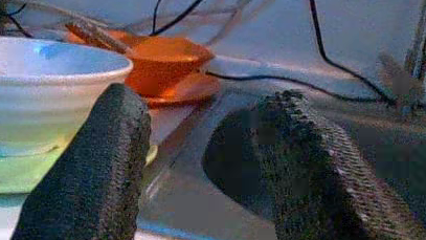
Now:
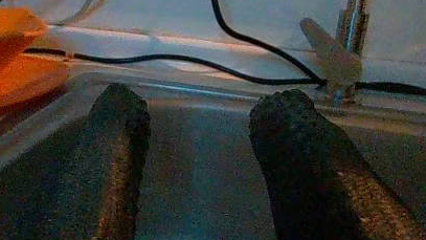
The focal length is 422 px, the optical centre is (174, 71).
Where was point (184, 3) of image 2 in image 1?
[289, 39]
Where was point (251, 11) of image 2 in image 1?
[340, 47]
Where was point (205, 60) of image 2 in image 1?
[302, 81]
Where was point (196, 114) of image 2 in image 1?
hidden
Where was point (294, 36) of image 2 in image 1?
[371, 66]
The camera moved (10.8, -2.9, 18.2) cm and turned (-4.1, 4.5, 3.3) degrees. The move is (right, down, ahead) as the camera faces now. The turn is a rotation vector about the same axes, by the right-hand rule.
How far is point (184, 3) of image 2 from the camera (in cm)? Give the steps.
Match in image 1: (289, 39)
Lens distortion: small
Without the rotation = (289, 39) rotated by (4.1, -4.5, -3.3) degrees = (252, 4)
Shift in x = 252 - 184 = 68 px
Pixels from centre = 252 - 174 = 78 px
Depth = (focal length × move right - pixels from centre × move ahead) / shift = (422 × 10.8 - 78 × 18.2) / 68 = (4557.6 - 1419.6) / 68 = 3138 / 68 = 46.1 cm
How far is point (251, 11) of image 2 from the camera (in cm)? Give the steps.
Match in image 1: (340, 47)
Lens distortion: small
Without the rotation = (340, 47) rotated by (4.1, -4.5, -3.3) degrees = (301, 9)
Shift in x = 301 - 251 = 50 px
Pixels from centre = 301 - 174 = 127 px
Depth = (focal length × move right - pixels from centre × move ahead) / shift = (422 × 10.8 - 127 × 18.2) / 50 = (4557.6 - 2311.4) / 50 = 2246.2 / 50 = 44.9 cm
